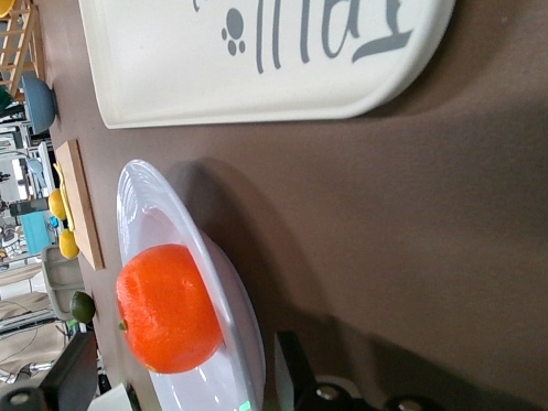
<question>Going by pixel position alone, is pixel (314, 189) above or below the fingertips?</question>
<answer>Above</answer>
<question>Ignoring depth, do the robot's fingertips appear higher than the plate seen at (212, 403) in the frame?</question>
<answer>Yes</answer>
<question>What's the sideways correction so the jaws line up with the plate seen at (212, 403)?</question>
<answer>Right 1.1 centimeters</answer>
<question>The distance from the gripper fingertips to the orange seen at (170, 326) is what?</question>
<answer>6.6 centimeters</answer>
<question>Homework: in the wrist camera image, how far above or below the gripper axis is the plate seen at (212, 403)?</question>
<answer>Down 9.4 centimeters</answer>
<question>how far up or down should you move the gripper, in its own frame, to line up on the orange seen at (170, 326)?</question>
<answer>Down 2.0 centimeters</answer>
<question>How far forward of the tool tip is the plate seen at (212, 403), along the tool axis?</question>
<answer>10.7 centimeters</answer>
